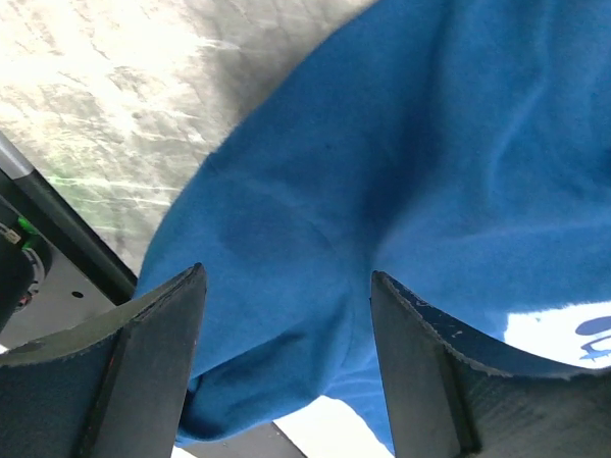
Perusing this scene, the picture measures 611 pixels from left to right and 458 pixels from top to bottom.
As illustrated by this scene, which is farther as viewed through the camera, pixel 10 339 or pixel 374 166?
pixel 10 339

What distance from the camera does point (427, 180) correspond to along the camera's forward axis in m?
0.147

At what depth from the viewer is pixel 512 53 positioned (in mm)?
118

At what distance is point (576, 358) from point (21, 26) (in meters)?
0.341

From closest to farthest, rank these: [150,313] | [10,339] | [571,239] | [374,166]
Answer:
[150,313], [374,166], [571,239], [10,339]

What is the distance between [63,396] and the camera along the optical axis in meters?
0.063

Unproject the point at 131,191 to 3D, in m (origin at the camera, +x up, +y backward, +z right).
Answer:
(0.017, -0.175, -0.077)

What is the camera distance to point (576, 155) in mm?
143

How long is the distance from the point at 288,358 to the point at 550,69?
0.637 ft

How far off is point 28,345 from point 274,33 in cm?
10.7

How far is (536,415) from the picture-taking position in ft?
0.162

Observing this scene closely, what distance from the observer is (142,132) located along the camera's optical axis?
0.153m

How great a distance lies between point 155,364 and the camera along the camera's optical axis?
101 mm

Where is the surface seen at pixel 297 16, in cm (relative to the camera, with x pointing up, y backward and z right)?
(6.5, -12.2, -0.3)

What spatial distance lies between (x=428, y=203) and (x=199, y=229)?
3.64 inches

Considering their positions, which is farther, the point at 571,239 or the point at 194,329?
the point at 571,239

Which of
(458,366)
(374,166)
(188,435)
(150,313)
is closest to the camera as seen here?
(458,366)

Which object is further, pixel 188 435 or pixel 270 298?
pixel 188 435

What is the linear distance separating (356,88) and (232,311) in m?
0.125

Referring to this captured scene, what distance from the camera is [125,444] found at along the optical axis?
0.085 metres

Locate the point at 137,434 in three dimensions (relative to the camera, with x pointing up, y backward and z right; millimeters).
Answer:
(-47, -90, -39)

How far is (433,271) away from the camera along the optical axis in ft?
0.642

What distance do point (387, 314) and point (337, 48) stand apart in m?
0.084
